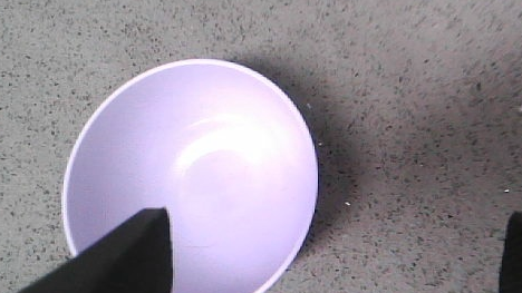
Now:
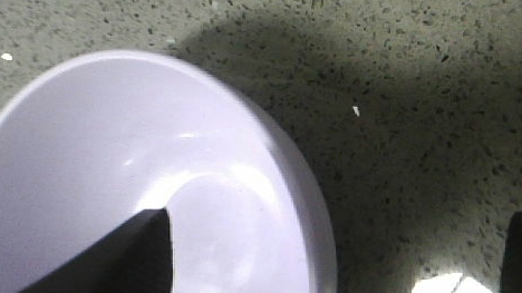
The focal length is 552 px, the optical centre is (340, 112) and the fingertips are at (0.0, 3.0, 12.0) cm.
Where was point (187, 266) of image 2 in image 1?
[204, 206]
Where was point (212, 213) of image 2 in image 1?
[222, 170]
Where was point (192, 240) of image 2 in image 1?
[207, 188]
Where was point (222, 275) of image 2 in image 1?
[228, 209]
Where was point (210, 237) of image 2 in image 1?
[220, 185]
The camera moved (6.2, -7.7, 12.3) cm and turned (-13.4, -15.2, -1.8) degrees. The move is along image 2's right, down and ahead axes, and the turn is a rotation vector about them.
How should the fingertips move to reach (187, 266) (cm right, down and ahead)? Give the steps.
Same point in image 1: (204, 206)
Lens distortion: small
With the camera's turn undone = (204, 206) rotated by (13.4, 15.2, 1.8) degrees = (354, 73)
Shift in y = 73 − 266 = -193 px
Pixels from centre = 73 − 112 = -39 px
Depth = (focal length × move down − pixels from centre × move ahead) / shift = (552 × (-7.7) − (-39) × 12.3) / (-193) = (-4250.4 − (-479.7)) / (-193) = -3770.7 / (-193) = 19.5 cm
Right of the camera = (x − centre x) × depth / focal length = (187 − 340) × 19.5 / 552 = -5.4 cm
Down from the camera = (y − centre y) × depth / focal length = (266 − 112) × 19.5 / 552 = 5.4 cm
Offset = (right, down, depth) − fingertips = (-5.4, 5.4, 19.5) − (0.0, 3.0, 12.0) = (-5.4, 2.4, 7.5) cm
Between the fingers? no
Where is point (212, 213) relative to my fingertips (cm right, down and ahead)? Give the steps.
Same point in image 1: (222, 170)
Lens distortion: small
With the camera's turn undone = (222, 170) rotated by (13.4, 15.2, 1.8) degrees = (371, 38)
Shift in y = 38 − 213 = -175 px
Pixels from centre = 38 − 112 = -74 px
Depth = (focal length × move down − pixels from centre × move ahead) / shift = (552 × (-7.7) − (-74) × 12.3) / (-175) = (-4250.4 − (-910.2)) / (-175) = -3340.2 / (-175) = 19.1 cm
Right of the camera = (x − centre x) × depth / focal length = (212 − 340) × 19.1 / 552 = -4.4 cm
Down from the camera = (y − centre y) × depth / focal length = (213 − 112) × 19.1 / 552 = 3.5 cm
Offset = (right, down, depth) − fingertips = (-4.4, 3.5, 19.1) − (0.0, 3.0, 12.0) = (-4.4, 0.5, 7.1) cm
Between the fingers? no
